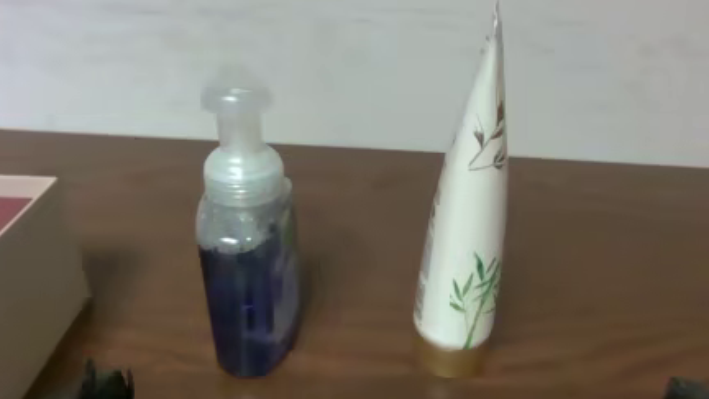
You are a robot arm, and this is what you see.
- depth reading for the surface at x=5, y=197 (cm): 34.4
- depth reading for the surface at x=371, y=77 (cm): 57.9
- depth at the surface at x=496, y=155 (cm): 24.8
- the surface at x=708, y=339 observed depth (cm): 34.6
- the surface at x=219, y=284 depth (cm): 28.4
